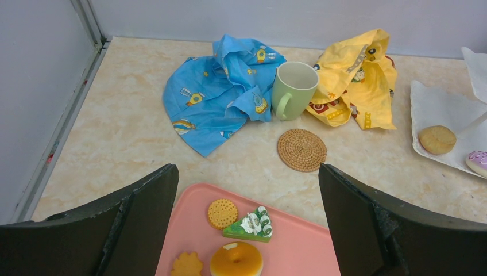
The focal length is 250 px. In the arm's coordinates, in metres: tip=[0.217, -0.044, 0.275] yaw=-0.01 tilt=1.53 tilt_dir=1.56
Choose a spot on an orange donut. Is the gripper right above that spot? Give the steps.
Orange donut: at (237, 261)
Spot straight below the gripper: (229, 256)
Offset right in the picture ≈ 0.010 m
Offset up in the picture ≈ -0.006 m
Picture right, in the arm's axes = (cos(yaw), sin(yaw)) = (cos(-0.01), sin(-0.01)) = (1.000, -0.010)
Picture up, in the arm's axes = (-sin(yaw), cos(yaw)) = (0.010, 1.000)
Move = offset right · picture right + offset up · picture up = 0.010 · (1.000, -0.010) + (-0.006) · (0.010, 1.000) = (0.010, -0.006) m
Target = tip + move = (0.217, -0.044) + (0.010, -0.006) = (0.227, -0.050) m
Length of the move = √(0.010² + (-0.006)²) = 0.012 m
Lined up (within 0.02 m)? 0.012 < 0.02, so yes
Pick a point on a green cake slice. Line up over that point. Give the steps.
Green cake slice: at (252, 228)
Spot straight below the gripper: (229, 256)
Offset right in the picture ≈ 0.032 m
Offset up in the picture ≈ 0.037 m
Picture right, in the arm's axes = (cos(yaw), sin(yaw)) = (cos(-0.01), sin(-0.01)) = (1.000, -0.010)
Picture up, in the arm's axes = (-sin(yaw), cos(yaw)) = (0.010, 1.000)
Move = offset right · picture right + offset up · picture up = 0.032 · (1.000, -0.010) + 0.037 · (0.010, 1.000) = (0.032, 0.037) m
Target = tip + move = (0.217, -0.044) + (0.032, 0.037) = (0.249, -0.007) m
Length of the move = √(0.032² + 0.037²) = 0.049 m
Already lined up (within 0.02 m)? 0.049 ≥ 0.02, so no
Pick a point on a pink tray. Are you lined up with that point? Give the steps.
Pink tray: at (298, 252)
Spot straight below the gripper: (229, 256)
Offset right in the picture ≈ 0.105 m
Offset up in the picture ≈ 0.016 m
Picture right, in the arm's axes = (cos(yaw), sin(yaw)) = (cos(-0.01), sin(-0.01)) = (1.000, -0.010)
Picture up, in the arm's axes = (-sin(yaw), cos(yaw)) = (0.010, 1.000)
Move = offset right · picture right + offset up · picture up = 0.105 · (1.000, -0.010) + 0.016 · (0.010, 1.000) = (0.105, 0.015) m
Target = tip + move = (0.217, -0.044) + (0.105, 0.015) = (0.322, -0.029) m
Length of the move = √(0.105² + 0.015²) = 0.106 m
Lined up (within 0.02 m)? 0.106 ≥ 0.02, so no
